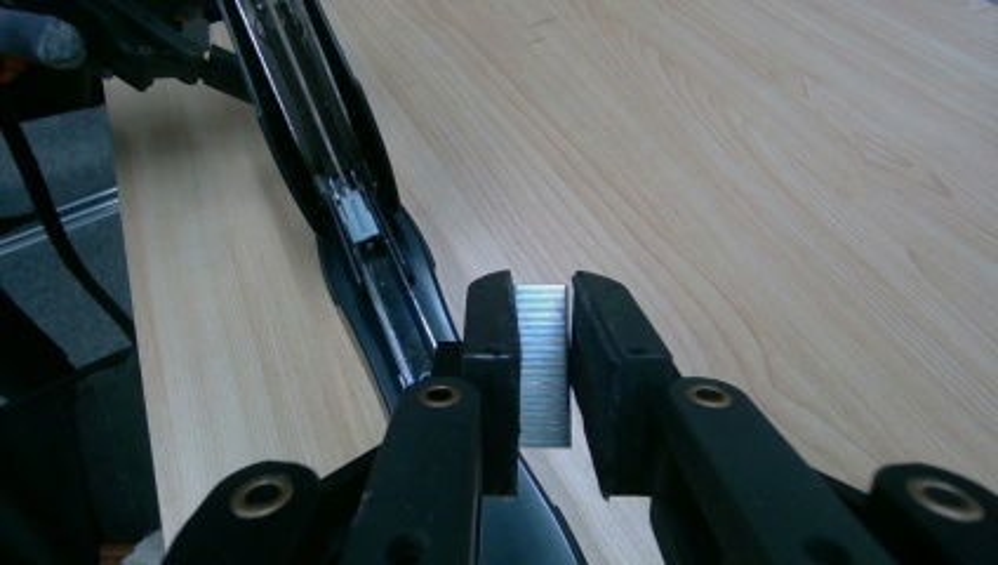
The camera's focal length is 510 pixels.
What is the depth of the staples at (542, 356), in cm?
10.2
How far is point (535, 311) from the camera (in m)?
0.104
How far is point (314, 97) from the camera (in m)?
0.228
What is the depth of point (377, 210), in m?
0.237
